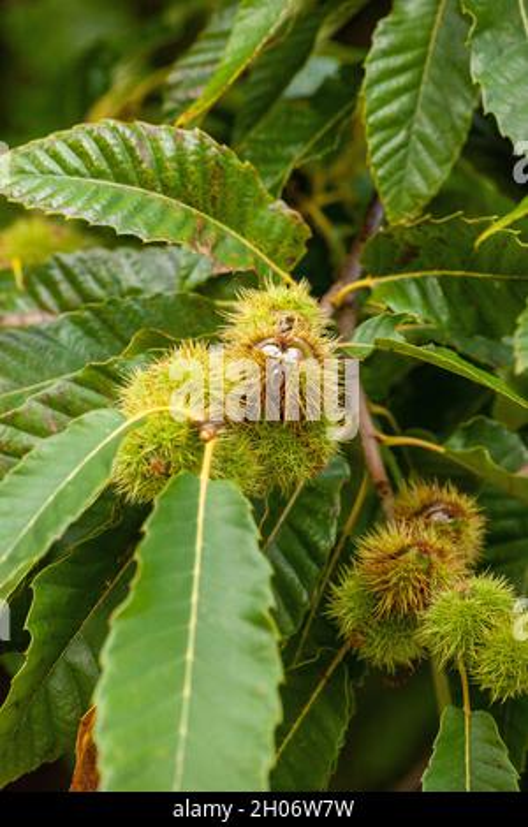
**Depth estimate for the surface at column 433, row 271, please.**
about 93.3 cm

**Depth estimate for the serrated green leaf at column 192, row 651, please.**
about 69.5 cm

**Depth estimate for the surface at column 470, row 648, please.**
about 81.6 cm

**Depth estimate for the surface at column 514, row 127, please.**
about 90.0 cm

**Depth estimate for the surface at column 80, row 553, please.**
about 86.4 cm

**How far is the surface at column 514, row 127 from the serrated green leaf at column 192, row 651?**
about 34.1 cm

